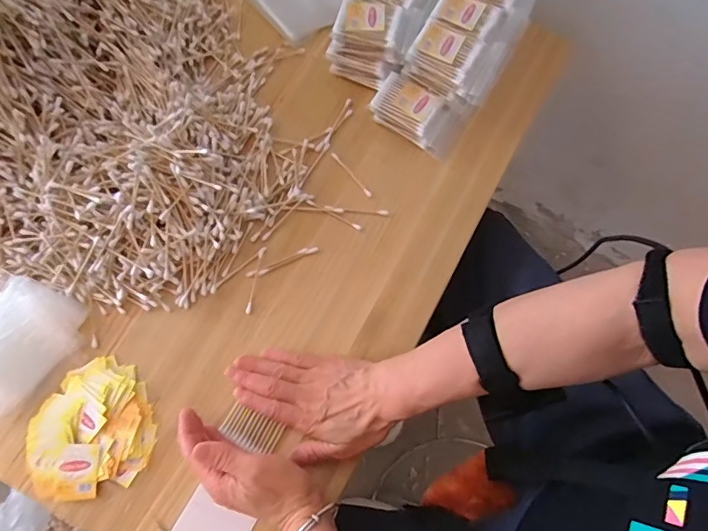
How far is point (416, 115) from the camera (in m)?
0.514
